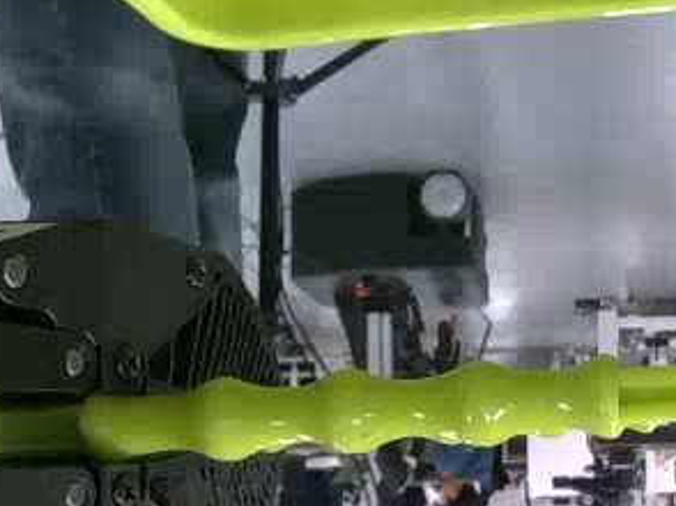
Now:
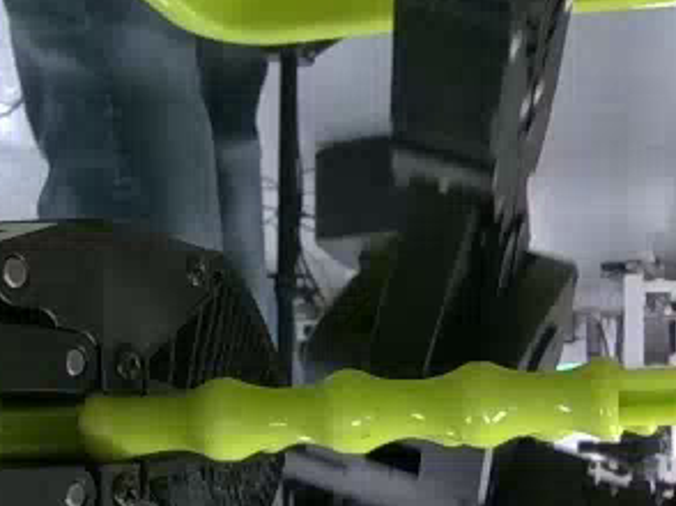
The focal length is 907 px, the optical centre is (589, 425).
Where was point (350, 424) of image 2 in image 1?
moved
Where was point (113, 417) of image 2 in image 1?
on the gripper
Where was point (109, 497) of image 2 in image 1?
on the gripper
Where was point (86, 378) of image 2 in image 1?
on the gripper
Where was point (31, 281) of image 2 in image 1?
on the gripper
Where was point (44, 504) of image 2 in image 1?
on the gripper
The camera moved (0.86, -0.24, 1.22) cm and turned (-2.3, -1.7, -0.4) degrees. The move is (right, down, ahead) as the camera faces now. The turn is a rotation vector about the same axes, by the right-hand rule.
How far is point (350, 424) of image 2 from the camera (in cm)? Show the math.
In image 1: it moved, so can't triangulate
Depth ≈ 15.9 cm
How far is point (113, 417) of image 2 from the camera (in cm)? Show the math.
In image 1: it moves with the camera, so can't triangulate
Depth ≈ 15.3 cm
